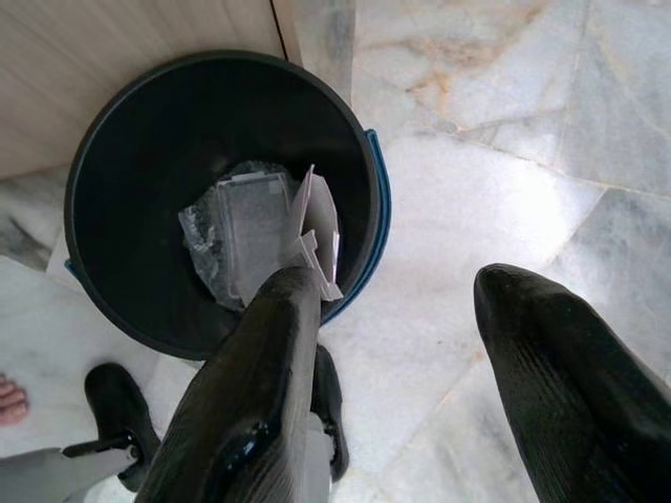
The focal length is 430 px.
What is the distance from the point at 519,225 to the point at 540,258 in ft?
0.197

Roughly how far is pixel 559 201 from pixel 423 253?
0.773 feet

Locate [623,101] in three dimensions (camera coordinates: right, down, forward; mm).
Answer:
(475, -244, 683)

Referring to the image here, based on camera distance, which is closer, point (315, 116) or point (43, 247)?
point (315, 116)

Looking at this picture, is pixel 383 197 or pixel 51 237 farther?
pixel 51 237

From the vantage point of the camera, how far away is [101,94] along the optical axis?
447 millimetres

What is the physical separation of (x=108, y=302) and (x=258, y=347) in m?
0.379

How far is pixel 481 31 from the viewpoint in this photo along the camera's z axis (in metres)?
0.696

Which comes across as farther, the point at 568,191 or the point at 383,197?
the point at 568,191

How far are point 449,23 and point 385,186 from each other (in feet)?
1.478

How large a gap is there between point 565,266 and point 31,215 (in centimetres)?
85.7

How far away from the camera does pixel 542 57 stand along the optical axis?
69.1 centimetres

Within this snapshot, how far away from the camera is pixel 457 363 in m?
0.638

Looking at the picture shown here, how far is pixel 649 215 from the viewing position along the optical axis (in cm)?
66.5

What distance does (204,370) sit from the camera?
0.063 m

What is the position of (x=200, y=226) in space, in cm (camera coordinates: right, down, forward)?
(-19.2, -3.3, 61.1)

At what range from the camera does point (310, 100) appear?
42.1cm

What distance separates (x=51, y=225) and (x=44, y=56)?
0.389m

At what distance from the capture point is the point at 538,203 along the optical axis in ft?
2.189

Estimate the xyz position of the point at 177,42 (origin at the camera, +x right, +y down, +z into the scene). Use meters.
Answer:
(-0.145, -0.193, 0.390)

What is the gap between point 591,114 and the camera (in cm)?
68.1
